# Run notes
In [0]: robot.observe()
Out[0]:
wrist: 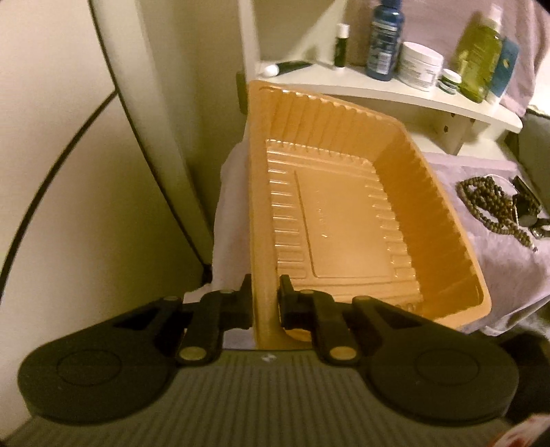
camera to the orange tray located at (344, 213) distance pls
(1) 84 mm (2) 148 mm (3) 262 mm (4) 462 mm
3
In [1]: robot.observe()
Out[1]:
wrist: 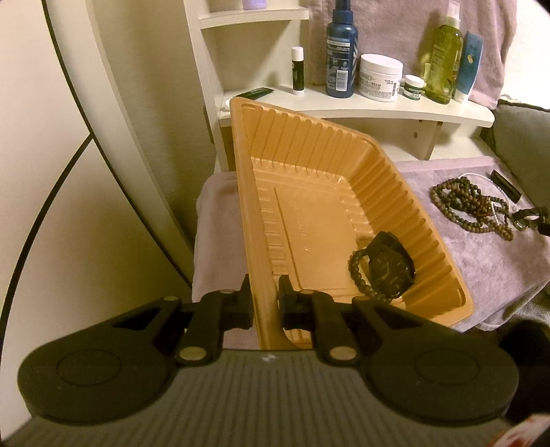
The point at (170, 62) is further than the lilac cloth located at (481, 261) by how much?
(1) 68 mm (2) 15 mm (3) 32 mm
1
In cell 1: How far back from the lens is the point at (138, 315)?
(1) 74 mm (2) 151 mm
1
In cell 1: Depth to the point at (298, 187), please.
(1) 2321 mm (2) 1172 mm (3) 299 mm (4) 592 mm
3
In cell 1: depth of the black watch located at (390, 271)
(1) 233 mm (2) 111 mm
1
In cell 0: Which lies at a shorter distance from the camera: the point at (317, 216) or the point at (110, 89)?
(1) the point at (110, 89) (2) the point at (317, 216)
2
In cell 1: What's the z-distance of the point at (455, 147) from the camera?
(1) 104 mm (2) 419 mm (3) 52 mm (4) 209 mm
2
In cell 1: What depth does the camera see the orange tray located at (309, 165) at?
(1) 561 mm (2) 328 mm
2
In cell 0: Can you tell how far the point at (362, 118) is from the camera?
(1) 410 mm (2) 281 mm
2
